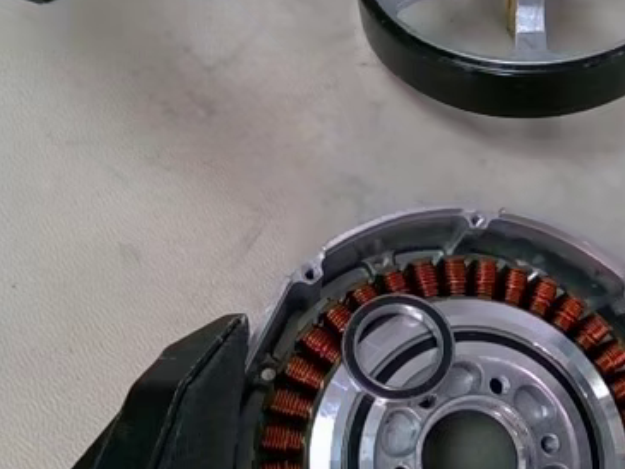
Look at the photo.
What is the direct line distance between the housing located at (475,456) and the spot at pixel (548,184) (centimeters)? Close to 7 centimeters.
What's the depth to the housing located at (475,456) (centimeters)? About 12 centimeters.
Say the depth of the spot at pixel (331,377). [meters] Close to 0.12 meters.
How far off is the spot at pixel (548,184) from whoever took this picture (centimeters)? The depth is 16 centimeters.
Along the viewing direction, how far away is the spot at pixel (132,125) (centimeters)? About 16 centimeters from the camera.
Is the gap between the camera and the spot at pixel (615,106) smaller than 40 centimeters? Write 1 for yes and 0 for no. 1
